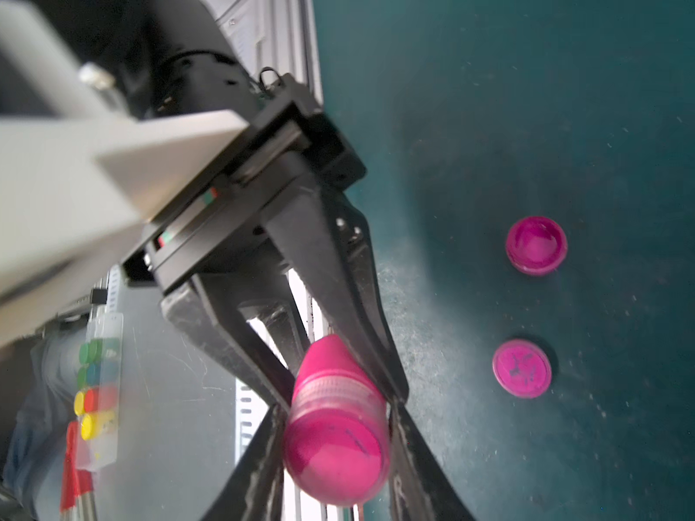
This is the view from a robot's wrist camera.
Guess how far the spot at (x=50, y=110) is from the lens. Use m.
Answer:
The z-distance from the camera to the spot at (x=50, y=110) is 0.05 m.
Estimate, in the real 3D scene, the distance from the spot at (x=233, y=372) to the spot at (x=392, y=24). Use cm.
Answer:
Straight-line distance, the spot at (x=233, y=372) to the spot at (x=392, y=24): 35 cm.
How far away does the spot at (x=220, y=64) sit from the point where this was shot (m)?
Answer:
The estimated depth of the spot at (x=220, y=64) from the camera is 0.13 m.
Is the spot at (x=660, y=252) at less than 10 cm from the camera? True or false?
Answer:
false
